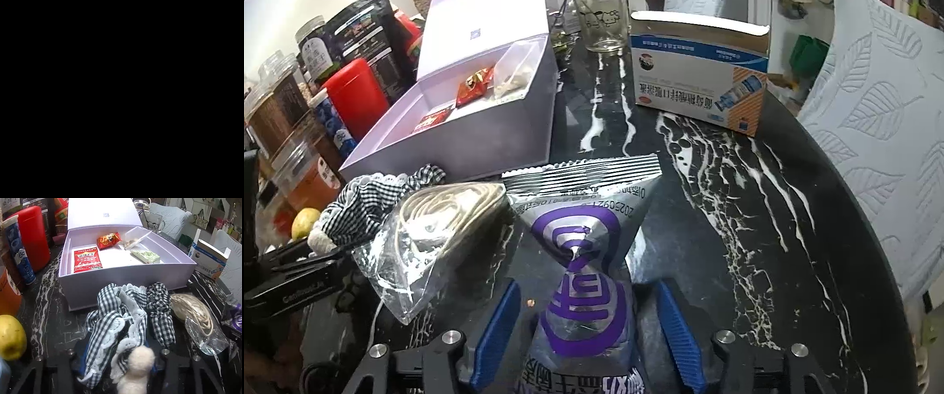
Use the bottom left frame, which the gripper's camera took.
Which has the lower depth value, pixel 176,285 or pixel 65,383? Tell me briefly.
Pixel 65,383, by the look of it.
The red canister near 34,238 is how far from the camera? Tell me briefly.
Roughly 148 mm from the viewpoint.
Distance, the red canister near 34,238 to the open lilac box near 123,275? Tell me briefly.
That's roughly 203 mm.
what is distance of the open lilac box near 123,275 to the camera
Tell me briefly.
129 mm, roughly.
